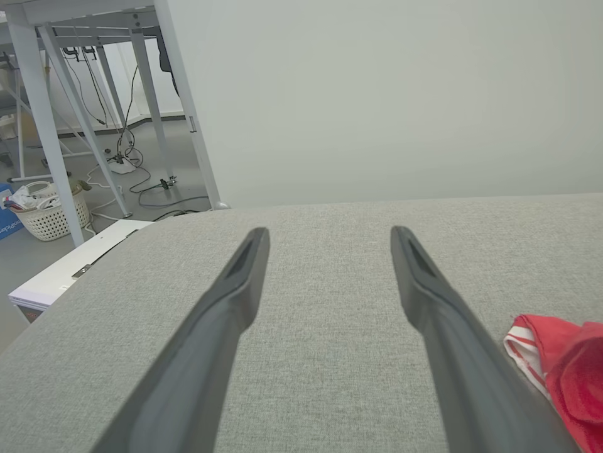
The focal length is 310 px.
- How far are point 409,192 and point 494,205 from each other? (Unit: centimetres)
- 27.7 cm
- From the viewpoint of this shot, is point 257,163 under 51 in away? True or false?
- true
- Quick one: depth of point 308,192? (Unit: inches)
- 28.5 in
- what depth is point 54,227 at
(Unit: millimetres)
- 1273 mm
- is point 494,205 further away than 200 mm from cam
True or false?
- true
